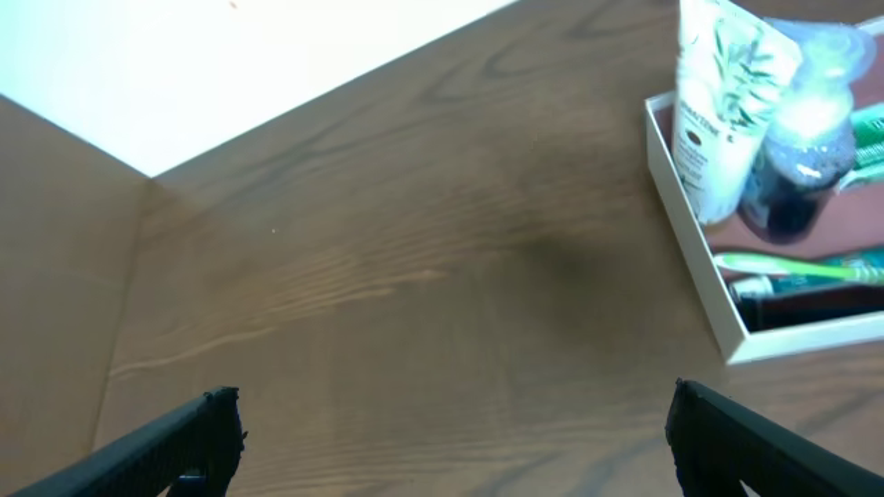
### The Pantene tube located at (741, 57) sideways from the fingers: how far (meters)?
Estimate: 0.146m to the right.

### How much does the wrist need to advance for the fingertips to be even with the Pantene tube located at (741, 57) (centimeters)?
The Pantene tube located at (741, 57) is 16.7cm ahead.

